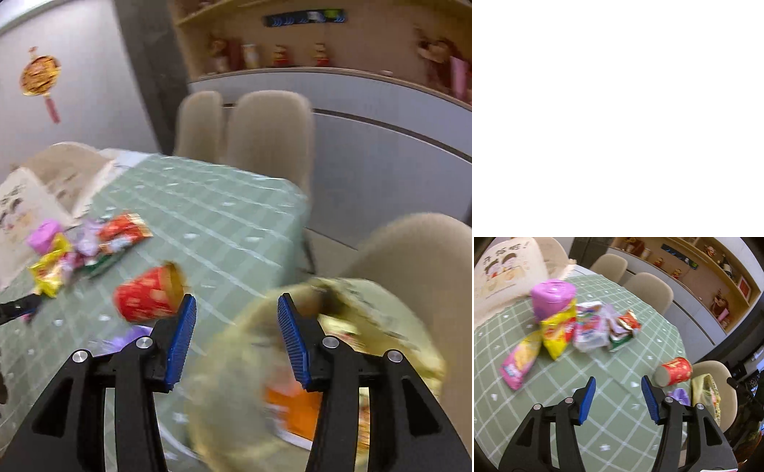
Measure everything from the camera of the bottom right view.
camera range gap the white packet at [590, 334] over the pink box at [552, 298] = 5 cm
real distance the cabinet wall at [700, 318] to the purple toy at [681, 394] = 102 cm
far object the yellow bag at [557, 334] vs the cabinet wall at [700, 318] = the cabinet wall
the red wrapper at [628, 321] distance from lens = 25 cm
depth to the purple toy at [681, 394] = 23 cm
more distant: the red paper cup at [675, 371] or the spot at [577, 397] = the red paper cup at [675, 371]
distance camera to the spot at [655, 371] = 27 cm
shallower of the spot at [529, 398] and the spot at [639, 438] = the spot at [529, 398]
